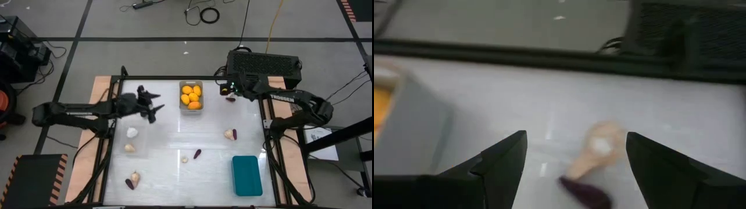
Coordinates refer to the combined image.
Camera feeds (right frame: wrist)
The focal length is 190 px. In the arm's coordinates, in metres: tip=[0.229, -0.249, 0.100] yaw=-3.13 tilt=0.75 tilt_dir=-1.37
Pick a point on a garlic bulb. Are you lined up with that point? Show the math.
Garlic bulb: at (601, 145)
Spot straight below the gripper: (586, 154)
Offset right in the image: about 0.014 m
Offset up in the image: about 0.006 m
Image right, in the arm's axes = (cos(yaw), sin(yaw)) = (cos(-3.13), sin(-3.13)) = (-1.000, -0.012)
Image up, in the arm's axes = (-sin(yaw), cos(yaw)) = (0.012, -1.000)
Move = offset right * image right + offset up * image up = 0.014 * (-1.000, -0.012) + 0.006 * (0.012, -1.000) = (-0.014, -0.006) m
Target = tip + move = (0.229, -0.249) + (-0.014, -0.006) = (0.215, -0.255) m
Distance to move = sqrt((-0.014)^2 + (-0.006)^2) = 0.015 m
Lined up (within 0.02 m)? 0.015 < 0.02, so yes
